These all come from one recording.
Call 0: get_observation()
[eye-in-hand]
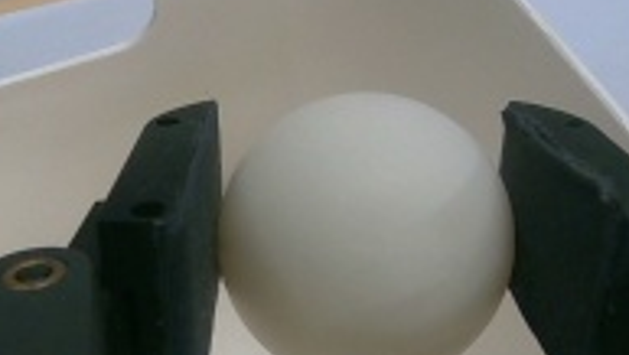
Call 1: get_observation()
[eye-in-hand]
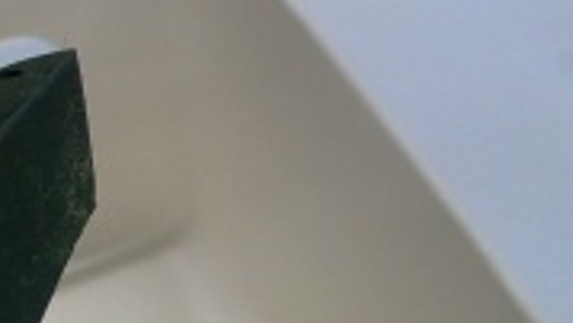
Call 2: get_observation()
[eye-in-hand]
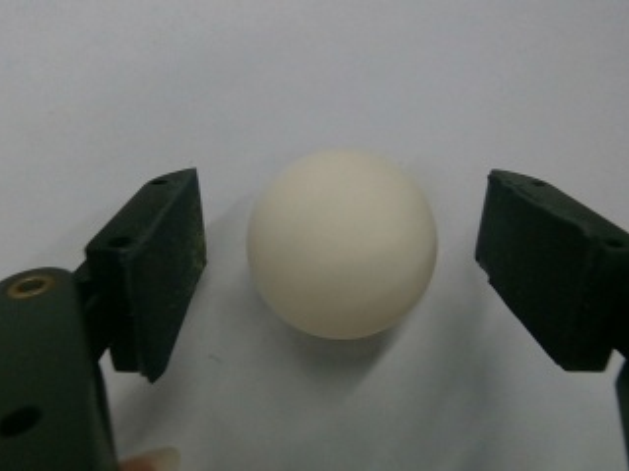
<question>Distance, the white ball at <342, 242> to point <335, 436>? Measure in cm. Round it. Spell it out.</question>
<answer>Five centimetres.</answer>
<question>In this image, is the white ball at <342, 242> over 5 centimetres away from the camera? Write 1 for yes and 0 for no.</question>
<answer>1</answer>
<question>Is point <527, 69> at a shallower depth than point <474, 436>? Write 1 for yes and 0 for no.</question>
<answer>0</answer>
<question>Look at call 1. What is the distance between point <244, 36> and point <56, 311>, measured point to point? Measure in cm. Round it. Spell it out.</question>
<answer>Fourteen centimetres.</answer>
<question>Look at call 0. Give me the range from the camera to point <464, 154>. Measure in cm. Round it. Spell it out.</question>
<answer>Eleven centimetres.</answer>
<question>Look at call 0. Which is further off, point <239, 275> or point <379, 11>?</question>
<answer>Point <379, 11>.</answer>
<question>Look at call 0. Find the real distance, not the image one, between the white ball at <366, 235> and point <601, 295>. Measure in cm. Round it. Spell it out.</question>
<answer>Three centimetres.</answer>
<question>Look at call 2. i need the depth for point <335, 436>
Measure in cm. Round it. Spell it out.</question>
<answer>Nine centimetres.</answer>
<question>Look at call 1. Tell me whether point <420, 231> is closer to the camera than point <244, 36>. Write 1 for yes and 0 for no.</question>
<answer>1</answer>
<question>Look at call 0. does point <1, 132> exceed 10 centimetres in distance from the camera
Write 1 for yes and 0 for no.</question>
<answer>1</answer>
